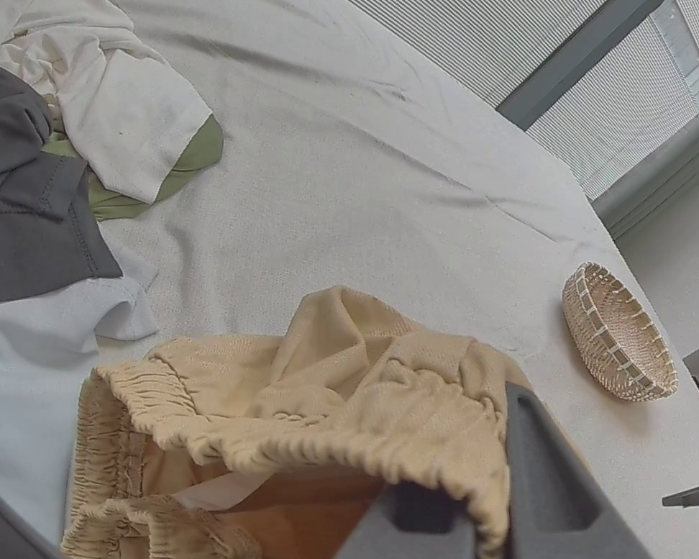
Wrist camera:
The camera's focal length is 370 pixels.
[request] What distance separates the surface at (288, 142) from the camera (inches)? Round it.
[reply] Roughly 17 in from the viewpoint.
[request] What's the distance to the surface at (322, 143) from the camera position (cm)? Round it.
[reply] 46 cm.
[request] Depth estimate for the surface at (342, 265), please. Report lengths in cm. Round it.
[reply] I'd estimate 38 cm.
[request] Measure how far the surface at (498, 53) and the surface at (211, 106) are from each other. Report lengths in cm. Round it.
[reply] Around 120 cm.
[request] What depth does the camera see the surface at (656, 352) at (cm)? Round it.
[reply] 55 cm or so.
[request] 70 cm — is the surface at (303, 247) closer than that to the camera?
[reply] yes
